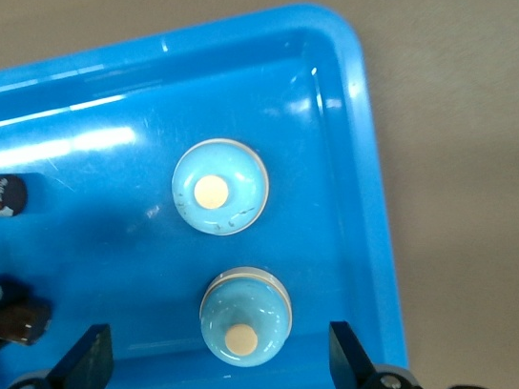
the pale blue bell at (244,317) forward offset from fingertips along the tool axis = 0.06 meters
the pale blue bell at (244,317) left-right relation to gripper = Right
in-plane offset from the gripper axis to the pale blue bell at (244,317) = Right by 0.01 meters, down by 0.02 meters
